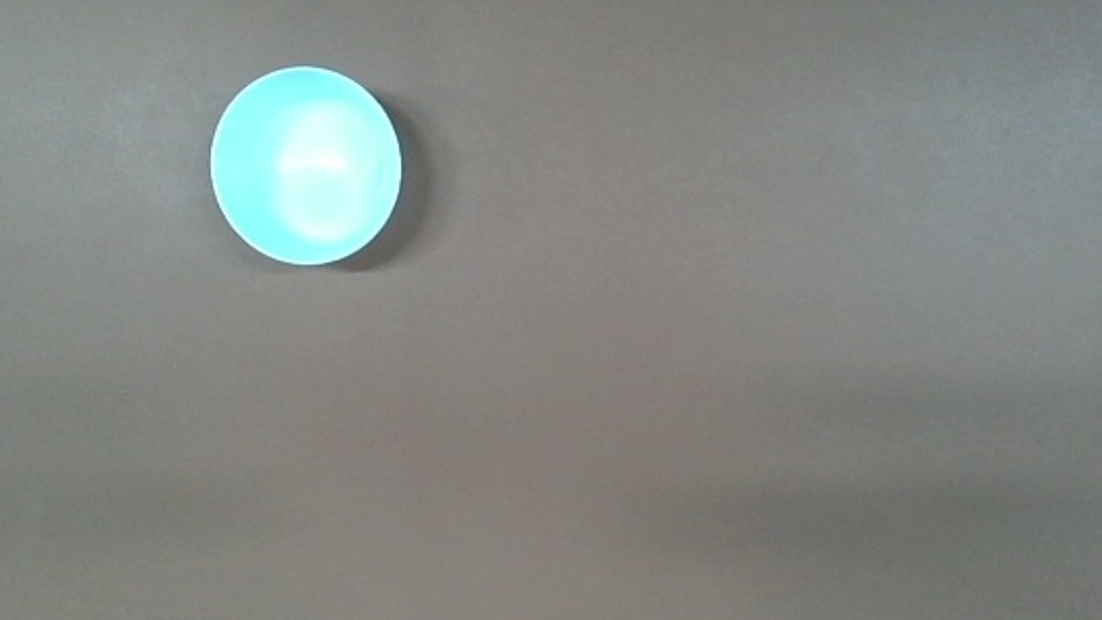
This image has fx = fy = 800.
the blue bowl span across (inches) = 4.7
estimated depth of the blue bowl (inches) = 20.9
